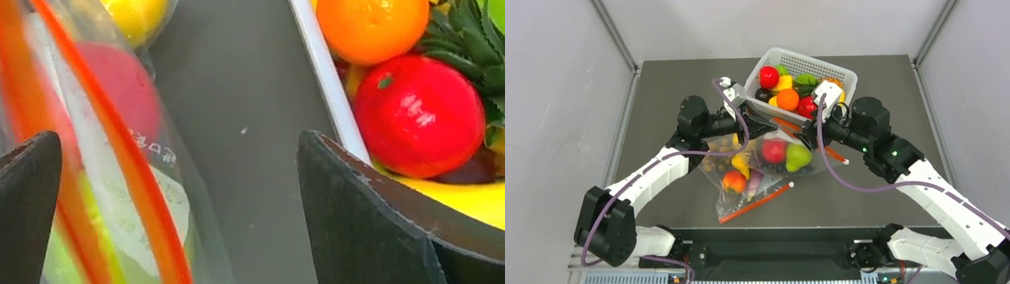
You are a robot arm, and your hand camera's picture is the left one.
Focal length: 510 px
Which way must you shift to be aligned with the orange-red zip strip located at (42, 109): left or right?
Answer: left
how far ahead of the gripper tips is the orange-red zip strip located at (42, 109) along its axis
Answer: 0.5 inches
